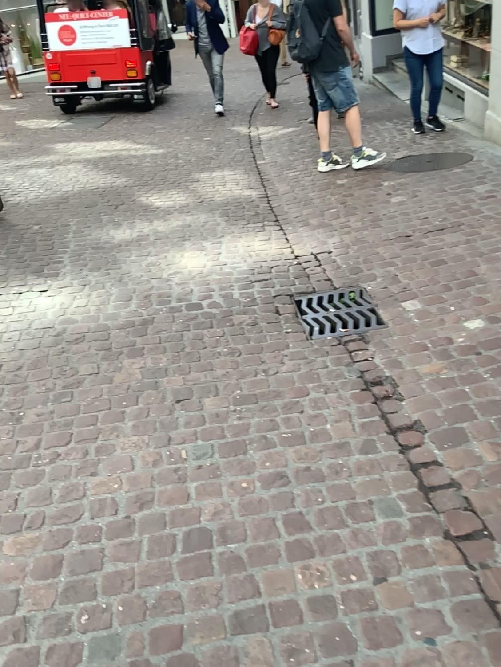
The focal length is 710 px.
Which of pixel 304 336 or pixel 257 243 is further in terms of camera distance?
pixel 257 243

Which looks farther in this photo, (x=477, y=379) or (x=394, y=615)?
(x=477, y=379)

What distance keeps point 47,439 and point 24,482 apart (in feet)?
0.82

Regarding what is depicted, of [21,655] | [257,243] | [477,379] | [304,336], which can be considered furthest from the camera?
[257,243]

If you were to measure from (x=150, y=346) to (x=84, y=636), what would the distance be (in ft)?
5.25

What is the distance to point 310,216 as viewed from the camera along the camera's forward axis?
4760 mm

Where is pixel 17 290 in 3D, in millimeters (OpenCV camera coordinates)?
(-1292, -242, 3975)

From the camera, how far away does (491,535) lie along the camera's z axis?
1.96m

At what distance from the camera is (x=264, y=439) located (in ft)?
8.19

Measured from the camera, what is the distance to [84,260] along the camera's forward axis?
4.34 m

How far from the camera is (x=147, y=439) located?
2.54 meters

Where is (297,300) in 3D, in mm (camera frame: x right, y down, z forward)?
(240, -171, 3601)

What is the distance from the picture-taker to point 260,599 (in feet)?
6.05

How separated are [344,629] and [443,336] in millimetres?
1612

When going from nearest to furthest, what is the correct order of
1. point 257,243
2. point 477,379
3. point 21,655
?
point 21,655 < point 477,379 < point 257,243

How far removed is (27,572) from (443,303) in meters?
2.20

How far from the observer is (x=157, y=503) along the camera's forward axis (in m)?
2.23

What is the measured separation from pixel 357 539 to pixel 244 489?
0.42m

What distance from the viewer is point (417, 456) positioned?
233cm

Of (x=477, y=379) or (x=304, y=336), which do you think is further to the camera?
(x=304, y=336)

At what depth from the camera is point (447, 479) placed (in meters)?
2.21

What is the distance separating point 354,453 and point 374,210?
8.74 feet

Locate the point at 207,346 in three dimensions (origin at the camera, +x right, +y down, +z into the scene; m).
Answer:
(-0.19, 0.06, 3.19)
